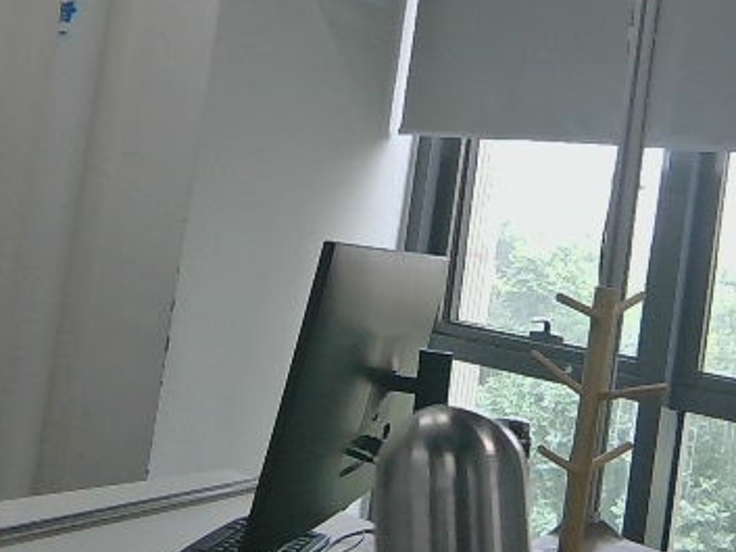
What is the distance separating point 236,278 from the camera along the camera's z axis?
2.667 metres

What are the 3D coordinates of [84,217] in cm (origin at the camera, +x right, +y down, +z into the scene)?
(-77.5, -16.1, 266.8)

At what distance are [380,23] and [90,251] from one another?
1.189m

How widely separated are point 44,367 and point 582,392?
6.314 ft

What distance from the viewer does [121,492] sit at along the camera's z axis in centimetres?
158.9

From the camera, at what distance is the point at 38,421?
2680 millimetres

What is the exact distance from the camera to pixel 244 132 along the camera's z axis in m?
2.635

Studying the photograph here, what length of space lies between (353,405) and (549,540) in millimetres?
363

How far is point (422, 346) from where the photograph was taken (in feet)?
4.471

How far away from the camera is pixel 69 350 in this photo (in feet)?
8.729

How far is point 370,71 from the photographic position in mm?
3102

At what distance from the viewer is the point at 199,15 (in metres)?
2.508

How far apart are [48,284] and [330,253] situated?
1.883m

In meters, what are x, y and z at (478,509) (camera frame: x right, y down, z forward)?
(0.017, 0.035, 0.150)

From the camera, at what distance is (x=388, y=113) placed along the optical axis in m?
3.225

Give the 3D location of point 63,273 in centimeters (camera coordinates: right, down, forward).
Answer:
(-82.9, -0.7, 267.2)
